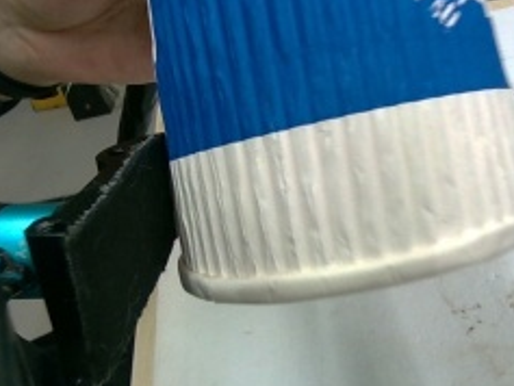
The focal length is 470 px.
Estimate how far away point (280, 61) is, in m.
0.086
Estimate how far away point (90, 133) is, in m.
2.052
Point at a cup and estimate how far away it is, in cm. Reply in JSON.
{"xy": [345, 187], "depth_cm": 8.4}
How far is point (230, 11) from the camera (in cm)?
8.7
